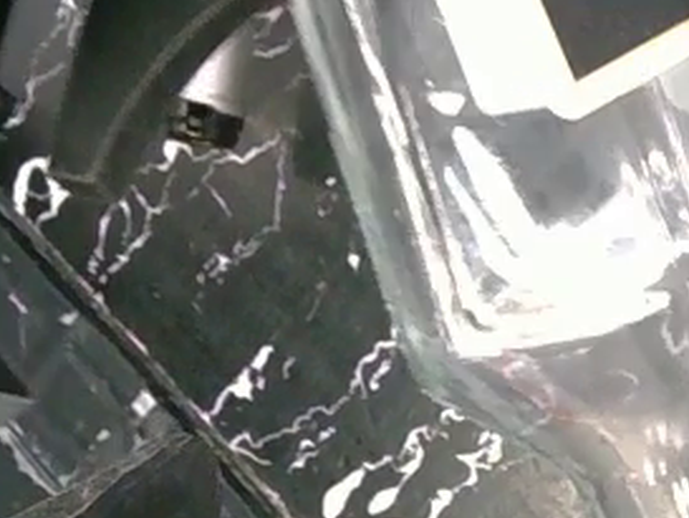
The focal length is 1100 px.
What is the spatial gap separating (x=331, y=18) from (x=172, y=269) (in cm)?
33.1

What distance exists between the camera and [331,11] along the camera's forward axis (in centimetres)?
17.9

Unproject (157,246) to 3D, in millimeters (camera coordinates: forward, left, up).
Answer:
(504, 79, 5)

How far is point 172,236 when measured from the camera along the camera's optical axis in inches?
19.71

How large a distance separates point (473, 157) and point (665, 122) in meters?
0.030

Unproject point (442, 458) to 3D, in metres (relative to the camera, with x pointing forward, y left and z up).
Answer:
(0.443, -0.041, -0.081)

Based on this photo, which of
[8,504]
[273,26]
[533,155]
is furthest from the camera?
[8,504]

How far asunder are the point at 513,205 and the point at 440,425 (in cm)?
28.6

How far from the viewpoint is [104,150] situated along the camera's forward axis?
0.231 metres

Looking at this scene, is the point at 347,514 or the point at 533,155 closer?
the point at 533,155

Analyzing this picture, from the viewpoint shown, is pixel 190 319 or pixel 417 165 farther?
pixel 190 319

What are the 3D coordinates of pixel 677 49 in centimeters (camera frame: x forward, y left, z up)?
(16.1, -5.0, 3.2)

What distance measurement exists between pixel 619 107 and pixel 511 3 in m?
0.023

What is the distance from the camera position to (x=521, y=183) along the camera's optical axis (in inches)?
6.66

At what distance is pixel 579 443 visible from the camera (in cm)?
16.9

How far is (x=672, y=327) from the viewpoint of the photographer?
0.162 meters

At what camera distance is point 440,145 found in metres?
0.174

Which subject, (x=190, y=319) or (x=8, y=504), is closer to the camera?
(x=190, y=319)

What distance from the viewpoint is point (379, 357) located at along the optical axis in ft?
1.501

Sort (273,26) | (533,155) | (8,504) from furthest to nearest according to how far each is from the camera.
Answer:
(8,504) > (273,26) > (533,155)

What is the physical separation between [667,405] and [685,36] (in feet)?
0.185

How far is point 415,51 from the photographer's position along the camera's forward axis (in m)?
0.174

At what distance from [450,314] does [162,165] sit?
34.6cm
